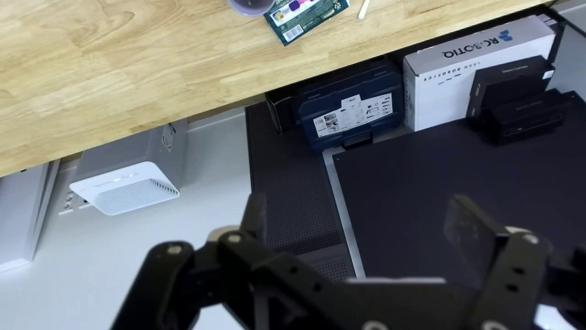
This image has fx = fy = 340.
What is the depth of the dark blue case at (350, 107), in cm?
118.4
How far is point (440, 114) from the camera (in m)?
1.202
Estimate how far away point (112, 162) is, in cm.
127.2
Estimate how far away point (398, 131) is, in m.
1.326
